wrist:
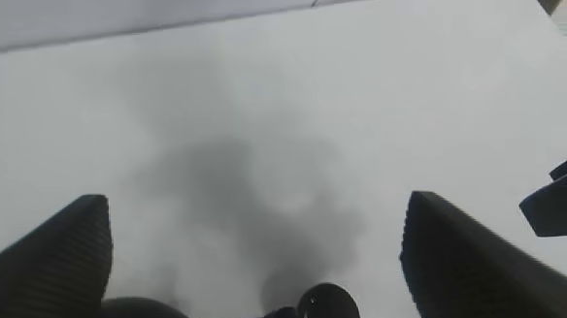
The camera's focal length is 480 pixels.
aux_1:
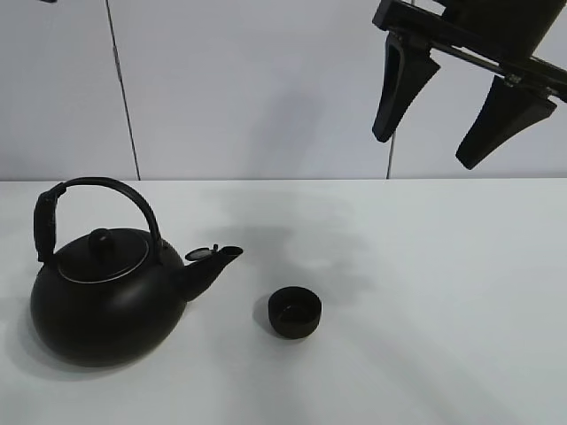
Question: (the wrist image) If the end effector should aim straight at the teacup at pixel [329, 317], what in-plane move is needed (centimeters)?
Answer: Translate 6.5 cm to the right and 23.6 cm down.

